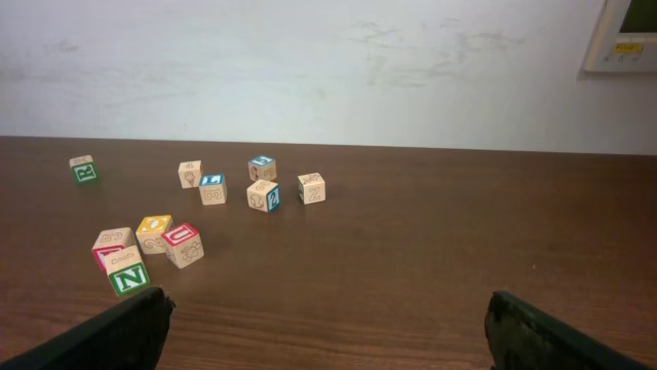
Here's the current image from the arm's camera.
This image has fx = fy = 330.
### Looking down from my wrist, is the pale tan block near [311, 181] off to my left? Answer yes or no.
yes

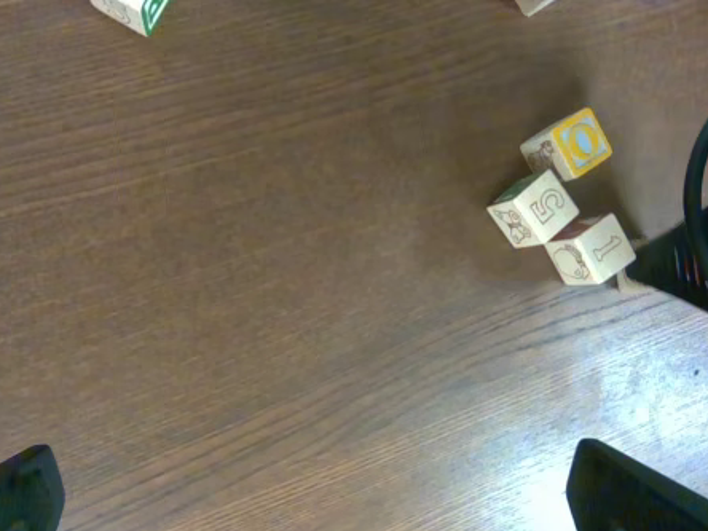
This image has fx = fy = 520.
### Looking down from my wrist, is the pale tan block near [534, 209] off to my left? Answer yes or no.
no

